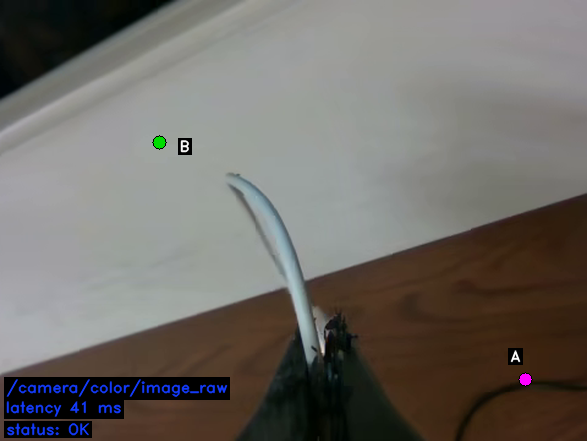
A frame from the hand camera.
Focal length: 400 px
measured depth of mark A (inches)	15.5
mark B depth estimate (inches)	14.6
